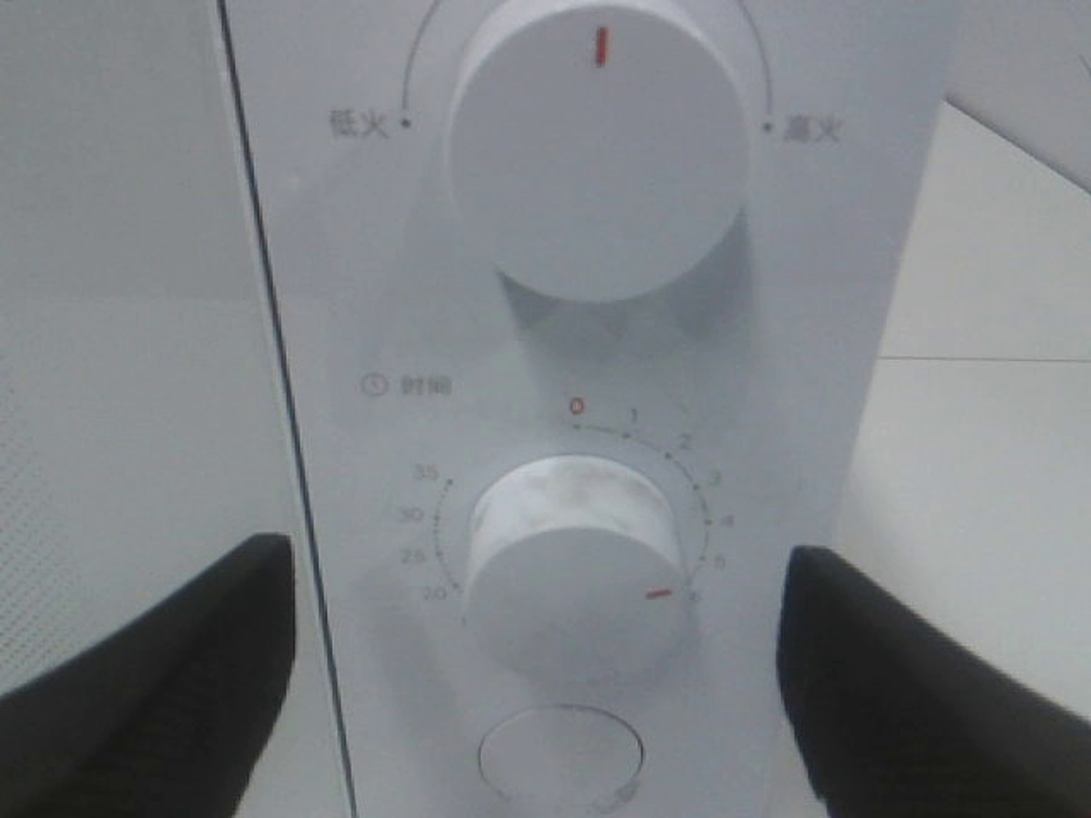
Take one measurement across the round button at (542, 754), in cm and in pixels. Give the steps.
Actual size ≈ 3.6 cm
Opposite edges: (479, 747), (642, 766)
Size in the image = √((642 − 479)² + (766 − 747)²) = 164 px
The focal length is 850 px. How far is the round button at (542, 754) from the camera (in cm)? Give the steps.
Distance = focal length × actual size ÷ size in the image = 850 × 3.6 ÷ 164 = 18.7 cm
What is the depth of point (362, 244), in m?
0.118
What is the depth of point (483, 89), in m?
0.095
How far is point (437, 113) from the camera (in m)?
0.109
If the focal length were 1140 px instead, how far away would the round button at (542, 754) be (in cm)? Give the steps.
Distance = focal length × actual size ÷ size in the image = 1140 × 3.6 ÷ 164 = 25.0 cm
